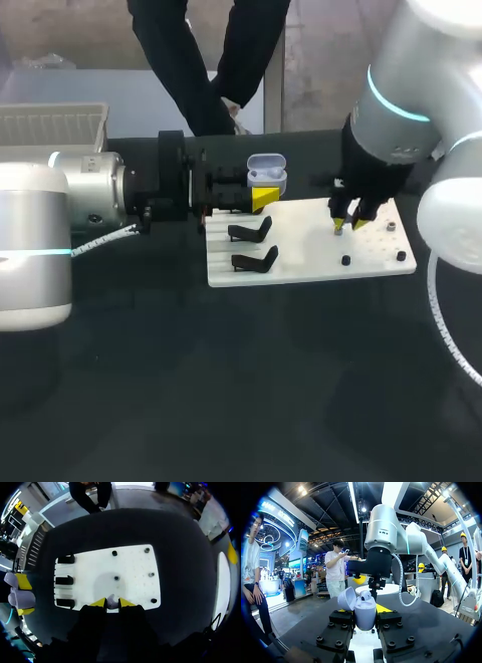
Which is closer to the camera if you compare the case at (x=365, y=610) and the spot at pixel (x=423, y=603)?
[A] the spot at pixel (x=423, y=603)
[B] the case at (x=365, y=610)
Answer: B
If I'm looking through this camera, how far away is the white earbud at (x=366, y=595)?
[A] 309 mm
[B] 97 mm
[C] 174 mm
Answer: B
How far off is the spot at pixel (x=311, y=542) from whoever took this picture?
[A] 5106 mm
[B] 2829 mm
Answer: A
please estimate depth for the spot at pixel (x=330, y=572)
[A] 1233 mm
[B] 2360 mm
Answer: A
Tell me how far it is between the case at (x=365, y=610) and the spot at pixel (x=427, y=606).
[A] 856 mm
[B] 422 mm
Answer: B
